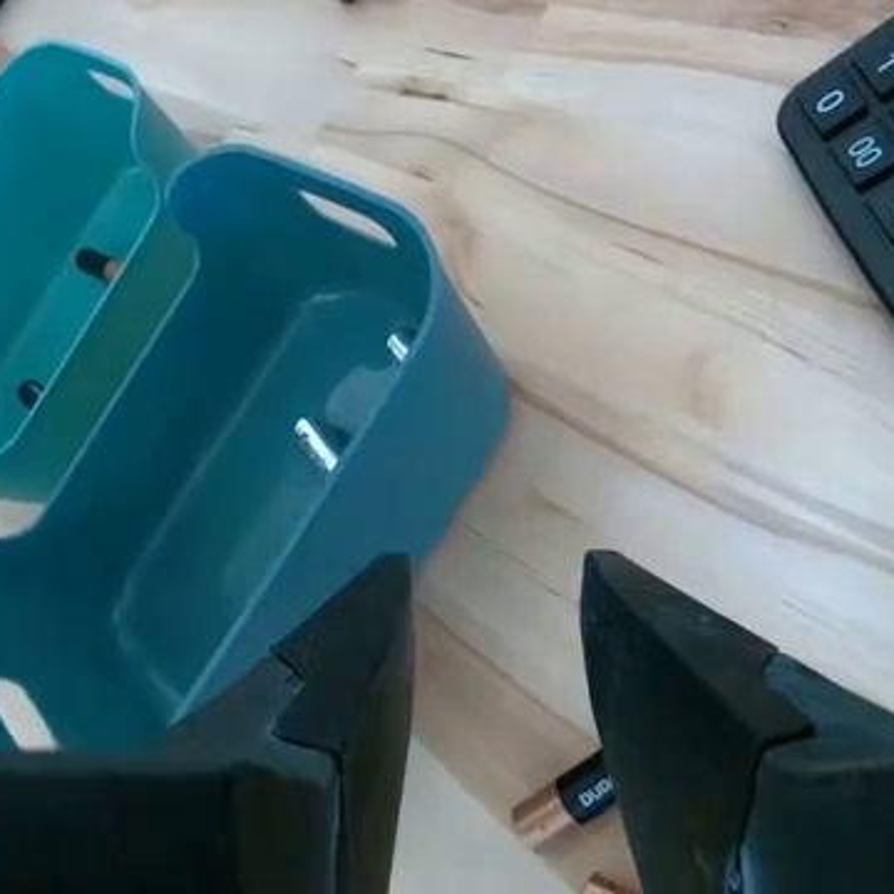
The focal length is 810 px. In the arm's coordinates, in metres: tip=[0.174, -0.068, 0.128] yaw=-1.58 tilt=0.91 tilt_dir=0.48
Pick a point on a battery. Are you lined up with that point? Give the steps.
Battery: at (584, 795)
Spot straight below the gripper: (717, 698)
Gap right in the image ~ -0.035 m
Gap up in the image ~ -0.023 m
Image right, in the arm's axes = (cos(yaw), sin(yaw)) = (cos(-1.58), sin(-1.58)) = (-0.009, -1.000)
Image up, in the arm's axes = (-sin(yaw), cos(yaw)) = (1.000, -0.009)
Move = gap right * image right + gap up * image up = -0.035 * (-0.009, -1.000) + (-0.023) * (1.000, -0.009) = (-0.023, 0.035) m
New position = tip + move = (0.174, -0.068) + (-0.023, 0.035) = (0.151, -0.033) m
Distance to move = sqrt((-0.023)**2 + 0.035**2) = 0.042 m
Lined up (within 0.02 m)? 0.042 >= 0.02, so no
